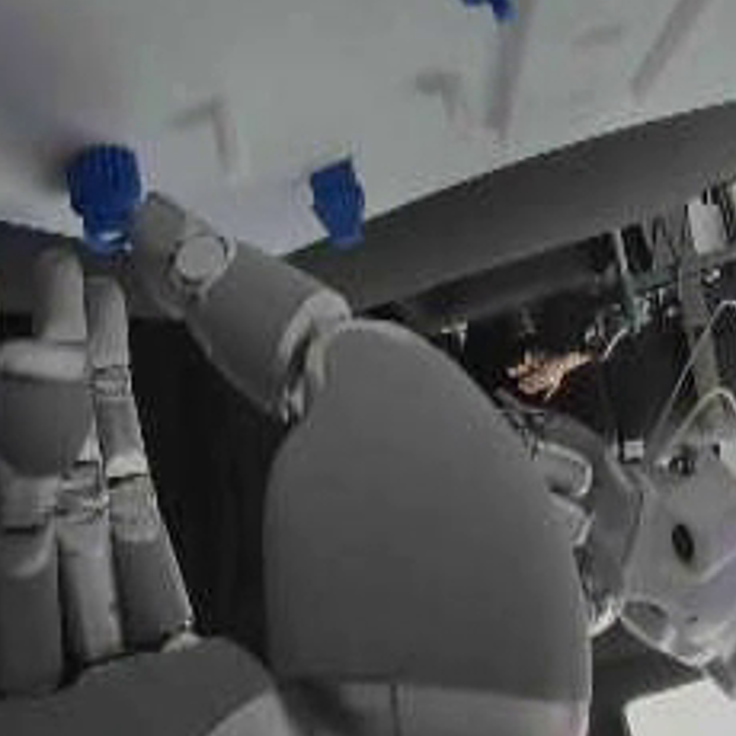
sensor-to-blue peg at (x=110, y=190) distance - 9.9 cm.
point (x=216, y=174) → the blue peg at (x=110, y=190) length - 4.9 cm.
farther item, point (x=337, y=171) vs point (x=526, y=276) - Point (x=526, y=276).
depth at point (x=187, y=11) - 7.4 cm.
